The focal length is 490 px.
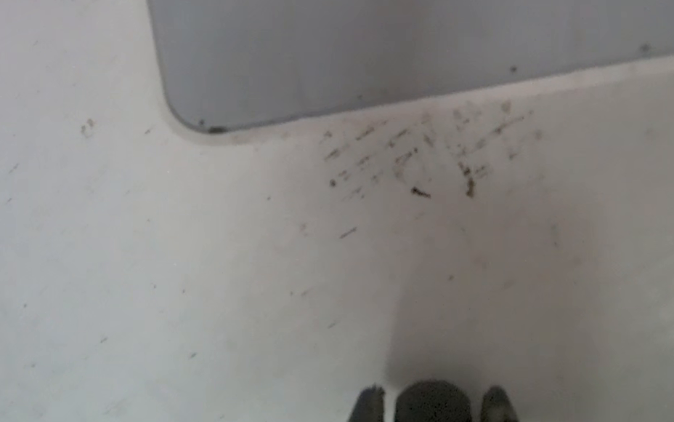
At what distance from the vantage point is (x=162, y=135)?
0.116m

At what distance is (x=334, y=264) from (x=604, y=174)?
5.8 cm

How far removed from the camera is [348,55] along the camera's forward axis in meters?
0.078

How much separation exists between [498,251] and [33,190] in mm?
108

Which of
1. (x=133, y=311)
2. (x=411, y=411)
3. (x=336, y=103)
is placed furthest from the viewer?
(x=133, y=311)

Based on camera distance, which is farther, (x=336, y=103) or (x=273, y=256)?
(x=273, y=256)

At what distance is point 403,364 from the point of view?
0.354ft

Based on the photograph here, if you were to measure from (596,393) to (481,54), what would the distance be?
6.7cm

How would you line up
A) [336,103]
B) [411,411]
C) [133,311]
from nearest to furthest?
1. [336,103]
2. [411,411]
3. [133,311]

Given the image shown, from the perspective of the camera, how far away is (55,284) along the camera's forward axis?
134mm

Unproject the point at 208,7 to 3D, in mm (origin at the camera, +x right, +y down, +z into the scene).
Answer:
(-21, -33, 85)

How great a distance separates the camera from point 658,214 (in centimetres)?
8.2

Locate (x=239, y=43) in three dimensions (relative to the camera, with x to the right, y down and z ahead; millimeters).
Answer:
(-16, -27, 84)

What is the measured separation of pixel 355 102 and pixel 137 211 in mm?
65

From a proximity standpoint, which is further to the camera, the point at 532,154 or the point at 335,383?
the point at 335,383

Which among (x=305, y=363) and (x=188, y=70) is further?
(x=305, y=363)

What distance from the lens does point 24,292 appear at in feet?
0.452

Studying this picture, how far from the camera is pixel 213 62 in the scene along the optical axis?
8.7cm

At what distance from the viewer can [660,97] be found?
78 mm

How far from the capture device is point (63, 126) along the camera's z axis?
124 millimetres

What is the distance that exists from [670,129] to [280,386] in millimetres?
95

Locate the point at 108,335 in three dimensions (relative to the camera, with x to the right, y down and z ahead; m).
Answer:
(-0.051, 0.025, 0.132)

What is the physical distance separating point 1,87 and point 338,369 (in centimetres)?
9.9
